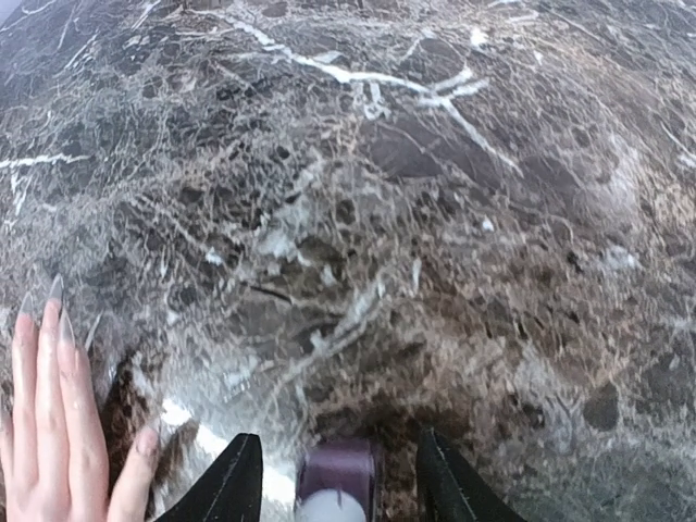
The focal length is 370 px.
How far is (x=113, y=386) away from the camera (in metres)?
0.14

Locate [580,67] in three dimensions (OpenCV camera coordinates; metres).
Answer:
(0.117, -0.094, 0.137)

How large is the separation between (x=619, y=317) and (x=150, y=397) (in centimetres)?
18.2

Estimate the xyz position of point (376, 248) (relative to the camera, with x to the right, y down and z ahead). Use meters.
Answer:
(0.014, -0.005, 0.131)

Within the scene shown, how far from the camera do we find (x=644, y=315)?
0.10 m

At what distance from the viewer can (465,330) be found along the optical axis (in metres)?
0.12

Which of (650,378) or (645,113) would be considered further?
(645,113)

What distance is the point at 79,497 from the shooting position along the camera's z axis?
10.1 cm

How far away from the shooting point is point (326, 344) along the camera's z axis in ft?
0.41

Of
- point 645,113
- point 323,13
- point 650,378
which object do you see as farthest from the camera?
point 323,13

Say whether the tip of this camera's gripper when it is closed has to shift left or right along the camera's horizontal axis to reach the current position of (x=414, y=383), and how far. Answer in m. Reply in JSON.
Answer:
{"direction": "right", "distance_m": 0.025}

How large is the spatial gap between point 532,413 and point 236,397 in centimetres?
10.3

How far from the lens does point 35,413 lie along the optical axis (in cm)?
10.7

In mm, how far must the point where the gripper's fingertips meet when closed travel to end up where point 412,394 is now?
33

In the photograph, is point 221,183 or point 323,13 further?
point 323,13

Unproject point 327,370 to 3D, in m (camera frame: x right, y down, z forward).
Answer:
(-0.003, 0.036, 0.122)

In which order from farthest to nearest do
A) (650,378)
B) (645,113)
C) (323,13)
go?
(323,13) > (645,113) > (650,378)

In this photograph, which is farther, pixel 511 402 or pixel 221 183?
pixel 221 183

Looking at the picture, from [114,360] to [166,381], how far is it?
0.100 ft

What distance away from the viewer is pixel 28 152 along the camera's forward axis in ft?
0.64

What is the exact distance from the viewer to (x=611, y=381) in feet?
0.33

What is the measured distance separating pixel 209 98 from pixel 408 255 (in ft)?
0.41

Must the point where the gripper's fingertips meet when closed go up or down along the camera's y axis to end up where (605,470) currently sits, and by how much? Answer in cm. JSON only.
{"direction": "down", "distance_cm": 2.1}

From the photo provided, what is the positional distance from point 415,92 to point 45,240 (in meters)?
0.21

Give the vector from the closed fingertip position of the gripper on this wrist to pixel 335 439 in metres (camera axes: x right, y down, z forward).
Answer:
(-0.001, 0.007, 0.021)

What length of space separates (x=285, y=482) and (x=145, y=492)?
5.6 cm

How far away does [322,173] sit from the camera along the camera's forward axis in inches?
5.64
